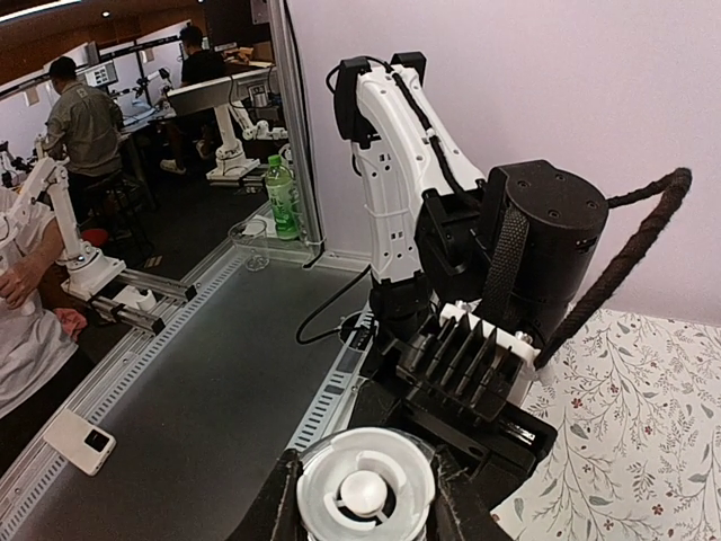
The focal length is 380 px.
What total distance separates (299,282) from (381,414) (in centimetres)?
64.3

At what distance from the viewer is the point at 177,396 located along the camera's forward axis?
0.570 m

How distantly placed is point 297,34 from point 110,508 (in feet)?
2.753

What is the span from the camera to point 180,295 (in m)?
0.775

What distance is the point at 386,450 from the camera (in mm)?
81

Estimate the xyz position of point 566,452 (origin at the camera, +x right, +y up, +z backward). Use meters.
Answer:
(0.276, -0.250, -0.430)

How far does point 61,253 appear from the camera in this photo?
75.2cm

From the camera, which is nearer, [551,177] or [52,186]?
[551,177]

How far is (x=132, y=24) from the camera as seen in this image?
346.0 cm

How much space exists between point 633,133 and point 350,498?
67.4 cm

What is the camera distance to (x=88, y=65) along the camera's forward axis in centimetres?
231.9

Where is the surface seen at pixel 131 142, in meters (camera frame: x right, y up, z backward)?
(-1.943, 1.057, -2.717)

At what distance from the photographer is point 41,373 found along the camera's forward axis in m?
0.733

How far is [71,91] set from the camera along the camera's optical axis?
6.148ft

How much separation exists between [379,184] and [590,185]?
31.0cm

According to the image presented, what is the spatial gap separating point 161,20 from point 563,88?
16.555 feet

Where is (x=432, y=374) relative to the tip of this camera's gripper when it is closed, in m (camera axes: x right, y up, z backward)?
(0.020, 0.019, -0.021)

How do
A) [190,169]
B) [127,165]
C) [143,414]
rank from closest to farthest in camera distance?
[143,414], [127,165], [190,169]

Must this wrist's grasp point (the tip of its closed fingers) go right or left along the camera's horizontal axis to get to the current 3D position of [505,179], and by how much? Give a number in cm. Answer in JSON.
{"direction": "right", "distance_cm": 7.3}

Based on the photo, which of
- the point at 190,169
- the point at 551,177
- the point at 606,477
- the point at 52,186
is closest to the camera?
the point at 551,177

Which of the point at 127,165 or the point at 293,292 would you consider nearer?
the point at 293,292

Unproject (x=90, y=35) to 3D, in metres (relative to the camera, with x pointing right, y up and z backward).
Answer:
(-3.173, 2.718, -3.131)

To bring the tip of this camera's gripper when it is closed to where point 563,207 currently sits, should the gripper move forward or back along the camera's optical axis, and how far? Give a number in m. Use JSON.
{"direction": "forward", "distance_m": 0.072}

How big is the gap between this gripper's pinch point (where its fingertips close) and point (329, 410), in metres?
0.471

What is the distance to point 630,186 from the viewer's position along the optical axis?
1.792 ft

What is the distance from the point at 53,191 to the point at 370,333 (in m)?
0.756
